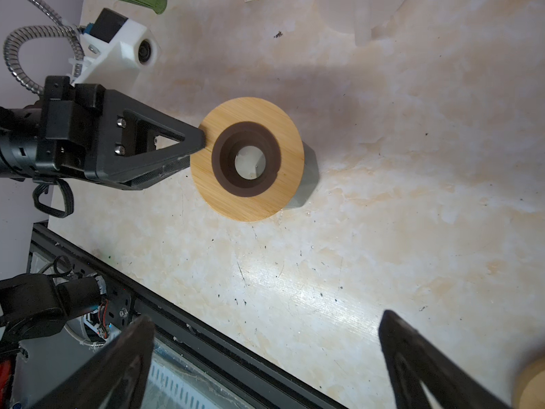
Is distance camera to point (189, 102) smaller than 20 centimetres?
no
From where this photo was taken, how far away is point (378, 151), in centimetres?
26 centimetres
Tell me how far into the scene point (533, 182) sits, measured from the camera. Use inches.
8 inches
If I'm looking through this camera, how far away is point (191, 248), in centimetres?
37 centimetres
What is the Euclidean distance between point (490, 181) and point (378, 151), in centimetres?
10 centimetres
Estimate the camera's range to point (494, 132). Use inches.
9 inches
